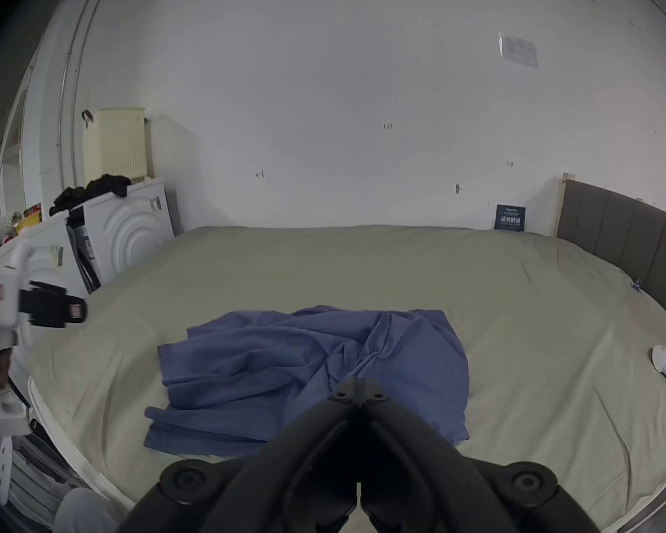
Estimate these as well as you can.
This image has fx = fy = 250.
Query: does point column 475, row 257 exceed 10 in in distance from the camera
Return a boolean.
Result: true
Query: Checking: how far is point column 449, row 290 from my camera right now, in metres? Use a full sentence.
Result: From the lens, point column 449, row 290 is about 0.539 m away.
